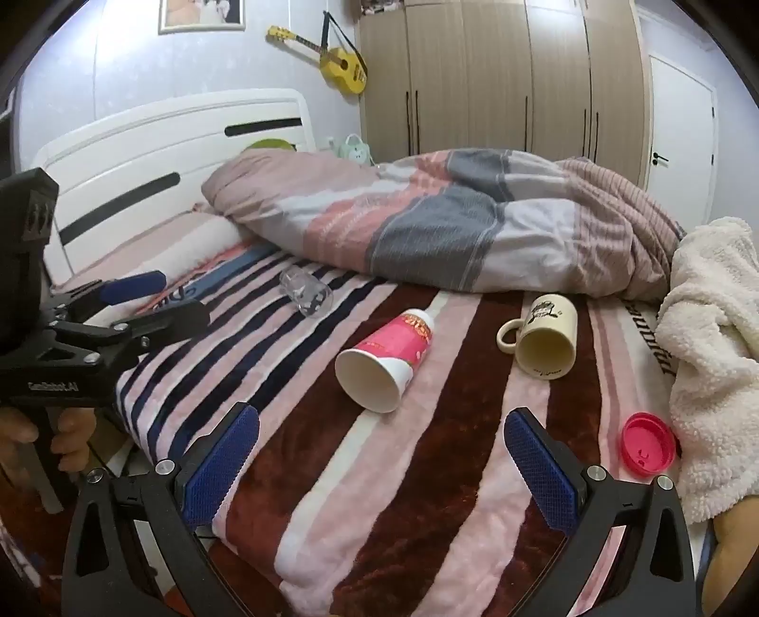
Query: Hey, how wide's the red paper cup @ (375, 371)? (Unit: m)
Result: About 0.066 m
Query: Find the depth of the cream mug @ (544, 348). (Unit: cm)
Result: About 33.5 cm
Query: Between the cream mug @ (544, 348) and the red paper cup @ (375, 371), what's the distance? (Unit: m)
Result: About 0.223 m
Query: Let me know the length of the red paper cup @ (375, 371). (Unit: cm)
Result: About 12.4 cm
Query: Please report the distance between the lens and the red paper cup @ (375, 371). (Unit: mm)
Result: About 292 mm
